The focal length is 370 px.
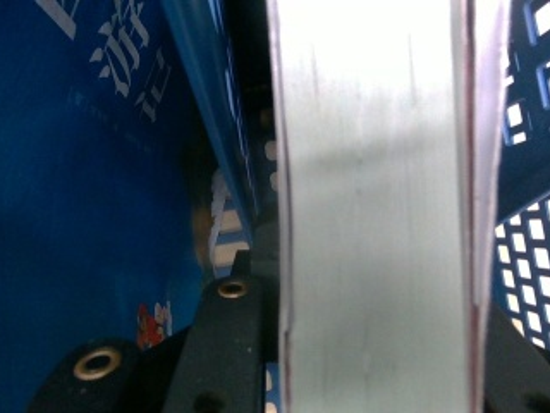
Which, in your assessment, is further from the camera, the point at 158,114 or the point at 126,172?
the point at 158,114

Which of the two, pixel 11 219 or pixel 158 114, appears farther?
pixel 158 114

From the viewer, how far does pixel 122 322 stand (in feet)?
0.31

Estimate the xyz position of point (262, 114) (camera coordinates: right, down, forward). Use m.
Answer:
(-0.009, -0.066, 0.270)

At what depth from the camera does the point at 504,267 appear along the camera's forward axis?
0.842 ft

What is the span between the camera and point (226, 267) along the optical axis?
276mm

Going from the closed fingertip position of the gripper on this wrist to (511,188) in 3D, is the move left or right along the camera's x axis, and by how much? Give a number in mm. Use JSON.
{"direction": "right", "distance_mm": 62}

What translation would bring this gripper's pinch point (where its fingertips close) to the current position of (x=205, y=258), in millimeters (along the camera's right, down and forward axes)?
(-58, 26, 126)

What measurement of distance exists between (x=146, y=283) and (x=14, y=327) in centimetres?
4.8

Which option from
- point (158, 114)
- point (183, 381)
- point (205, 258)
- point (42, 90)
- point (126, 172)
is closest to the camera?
point (183, 381)

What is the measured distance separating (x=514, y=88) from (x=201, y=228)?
17.2cm

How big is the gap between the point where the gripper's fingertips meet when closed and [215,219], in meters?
0.17

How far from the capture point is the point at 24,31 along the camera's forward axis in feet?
0.22

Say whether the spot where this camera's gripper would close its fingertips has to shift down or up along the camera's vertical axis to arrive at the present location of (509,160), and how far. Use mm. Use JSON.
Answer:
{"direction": "up", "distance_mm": 22}

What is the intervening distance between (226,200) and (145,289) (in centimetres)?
16.3

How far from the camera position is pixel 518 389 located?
0.169 feet

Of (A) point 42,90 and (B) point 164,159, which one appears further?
(B) point 164,159

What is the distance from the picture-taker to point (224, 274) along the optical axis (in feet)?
0.91

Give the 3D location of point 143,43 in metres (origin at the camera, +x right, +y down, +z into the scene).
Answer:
(-0.039, -0.048, 0.110)

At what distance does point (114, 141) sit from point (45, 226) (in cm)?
2.8

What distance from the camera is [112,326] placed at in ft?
0.29

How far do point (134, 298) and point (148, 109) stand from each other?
0.06 m

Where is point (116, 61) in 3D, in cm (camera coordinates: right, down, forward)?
(-4.1, -3.8, 9.8)

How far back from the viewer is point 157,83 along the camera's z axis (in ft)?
0.42

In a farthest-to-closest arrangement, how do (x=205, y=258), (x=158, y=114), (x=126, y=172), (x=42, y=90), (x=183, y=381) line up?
1. (x=205, y=258)
2. (x=158, y=114)
3. (x=126, y=172)
4. (x=42, y=90)
5. (x=183, y=381)

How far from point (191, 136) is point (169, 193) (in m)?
0.04

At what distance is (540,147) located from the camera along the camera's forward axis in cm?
10.3
